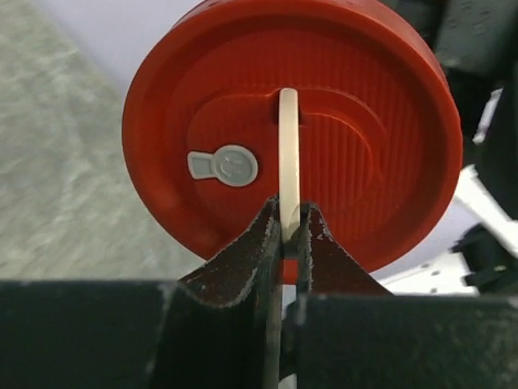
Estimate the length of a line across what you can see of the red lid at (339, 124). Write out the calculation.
Actual size ~ 11.4 cm
Opposite edges: (124, 109), (460, 133)
Apparent size = sqrt((460 - 124)**2 + (133 - 109)**2) = 337 px
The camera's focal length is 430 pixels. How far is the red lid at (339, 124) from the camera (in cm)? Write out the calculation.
Depth = focal length * actual size / apparent size = 430 * 11.4 / 337 = 14.5 cm
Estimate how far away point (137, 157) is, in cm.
15.5
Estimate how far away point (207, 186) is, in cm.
15.9
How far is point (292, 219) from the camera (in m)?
0.122
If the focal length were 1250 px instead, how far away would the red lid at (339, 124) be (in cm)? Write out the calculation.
Depth = focal length * actual size / apparent size = 1250 * 11.4 / 337 = 42.3 cm
